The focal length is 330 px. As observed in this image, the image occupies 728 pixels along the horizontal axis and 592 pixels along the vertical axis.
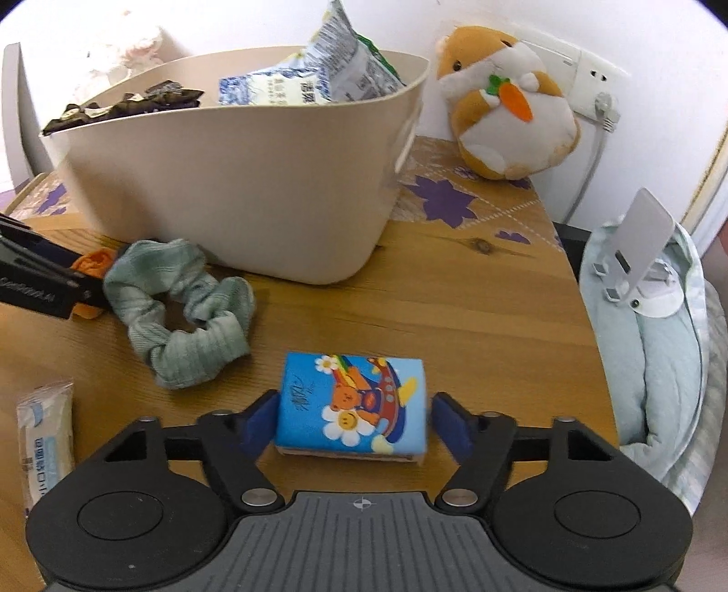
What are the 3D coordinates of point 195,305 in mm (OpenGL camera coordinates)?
(-83, 11, -162)

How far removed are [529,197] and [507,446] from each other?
0.302m

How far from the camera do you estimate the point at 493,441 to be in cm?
8.0

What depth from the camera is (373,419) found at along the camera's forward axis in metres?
0.122

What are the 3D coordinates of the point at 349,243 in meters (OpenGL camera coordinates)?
(-0.006, 0.043, -0.178)

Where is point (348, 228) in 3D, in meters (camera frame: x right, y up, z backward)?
(-0.006, 0.049, -0.168)

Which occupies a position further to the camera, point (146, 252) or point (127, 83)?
point (127, 83)

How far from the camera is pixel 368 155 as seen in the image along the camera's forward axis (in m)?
0.135

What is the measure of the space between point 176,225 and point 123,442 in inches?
5.92

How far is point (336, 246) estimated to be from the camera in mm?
176

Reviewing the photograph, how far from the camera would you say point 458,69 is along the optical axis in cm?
24.4

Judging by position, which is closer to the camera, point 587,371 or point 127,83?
point 587,371

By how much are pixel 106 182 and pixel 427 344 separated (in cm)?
22.0

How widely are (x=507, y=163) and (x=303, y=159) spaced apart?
0.236m

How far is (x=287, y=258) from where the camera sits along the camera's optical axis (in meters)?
0.184

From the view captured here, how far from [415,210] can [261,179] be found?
15.5 cm

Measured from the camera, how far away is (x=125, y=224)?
0.643ft

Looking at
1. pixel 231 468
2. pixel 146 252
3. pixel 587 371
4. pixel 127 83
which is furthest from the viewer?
pixel 127 83

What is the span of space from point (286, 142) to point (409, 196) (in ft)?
0.574

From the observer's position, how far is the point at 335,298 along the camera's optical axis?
0.663 ft

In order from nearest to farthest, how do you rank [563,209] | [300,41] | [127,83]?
[127,83], [300,41], [563,209]

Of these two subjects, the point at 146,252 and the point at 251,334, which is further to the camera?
the point at 251,334

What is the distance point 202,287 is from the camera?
165mm
